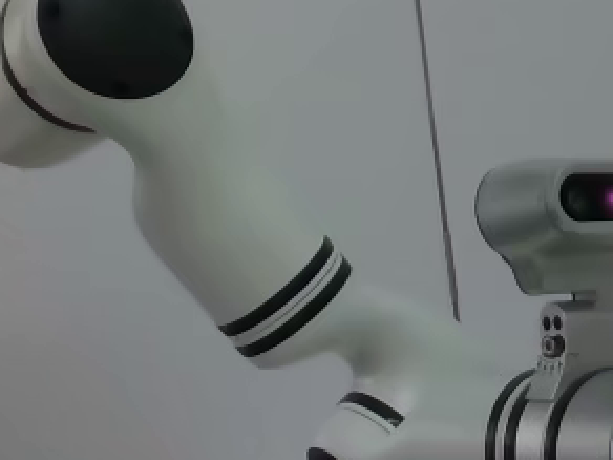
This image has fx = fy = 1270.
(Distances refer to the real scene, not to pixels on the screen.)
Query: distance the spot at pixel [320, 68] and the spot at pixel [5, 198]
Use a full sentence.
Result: The segment joining the spot at pixel [320, 68] and the spot at pixel [5, 198] has a length of 22.3cm.
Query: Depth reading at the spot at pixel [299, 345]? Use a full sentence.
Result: The distance from the camera to the spot at pixel [299, 345] is 54.1cm.
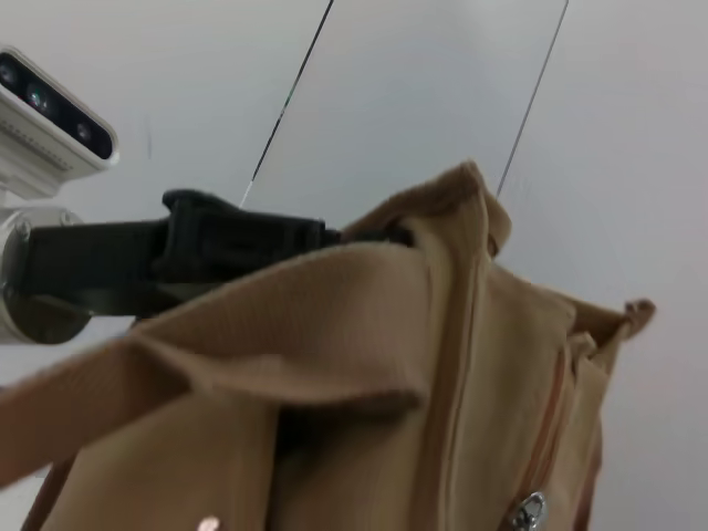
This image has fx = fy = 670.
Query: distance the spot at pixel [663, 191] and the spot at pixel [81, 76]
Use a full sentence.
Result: The segment joining the spot at pixel [663, 191] and the spot at pixel [81, 76] has a length of 59.9cm.
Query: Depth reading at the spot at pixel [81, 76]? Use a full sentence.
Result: The distance from the camera to the spot at pixel [81, 76] is 73.2cm.
